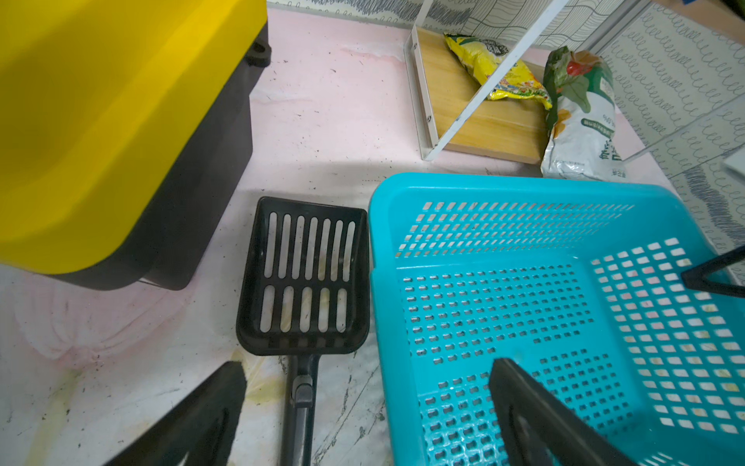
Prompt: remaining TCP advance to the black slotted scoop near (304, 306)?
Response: approx. 11.2 centimeters

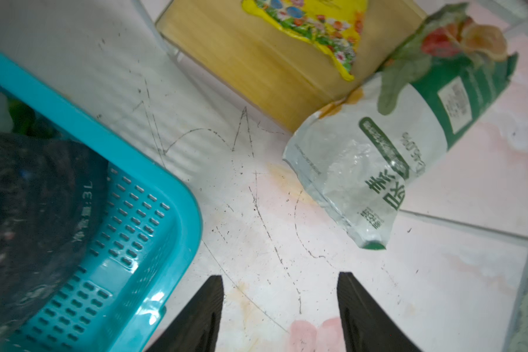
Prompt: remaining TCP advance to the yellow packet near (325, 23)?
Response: approx. 14.5 centimeters

